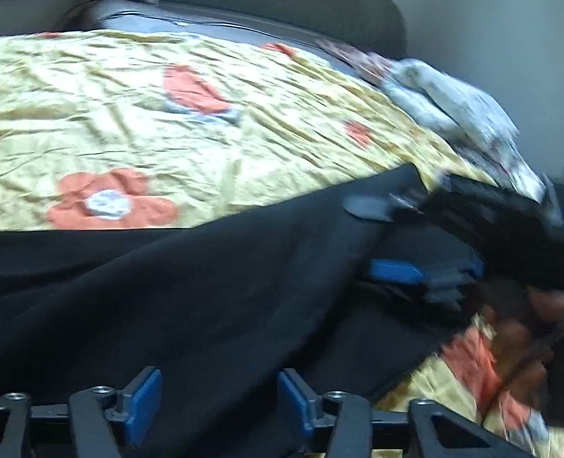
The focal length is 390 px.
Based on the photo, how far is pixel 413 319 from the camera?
0.304 meters

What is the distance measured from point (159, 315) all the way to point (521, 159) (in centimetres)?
132.1

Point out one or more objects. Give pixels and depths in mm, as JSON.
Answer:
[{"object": "black pants", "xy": [137, 294], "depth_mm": 207}, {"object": "yellow flowered bedspread", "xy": [74, 105], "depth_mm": 378}]

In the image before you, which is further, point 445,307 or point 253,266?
point 445,307

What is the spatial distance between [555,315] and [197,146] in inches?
13.79

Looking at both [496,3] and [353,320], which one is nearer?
[353,320]

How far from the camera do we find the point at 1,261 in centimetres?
19.2

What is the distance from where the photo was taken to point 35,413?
0.254 ft

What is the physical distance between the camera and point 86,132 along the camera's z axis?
346mm

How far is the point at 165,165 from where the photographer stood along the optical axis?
1.137 ft

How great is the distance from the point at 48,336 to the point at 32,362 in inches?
0.64

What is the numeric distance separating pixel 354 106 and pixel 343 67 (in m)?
0.664

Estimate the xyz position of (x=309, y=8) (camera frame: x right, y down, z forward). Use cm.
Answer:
(15.9, -103.4, 162.7)

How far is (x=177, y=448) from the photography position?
0.532 feet

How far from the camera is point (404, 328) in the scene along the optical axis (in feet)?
0.960

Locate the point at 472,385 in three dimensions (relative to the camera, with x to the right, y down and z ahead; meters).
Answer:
(0.160, 0.120, 0.276)

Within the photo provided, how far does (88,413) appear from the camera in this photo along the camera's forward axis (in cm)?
7.6

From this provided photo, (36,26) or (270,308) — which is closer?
(270,308)
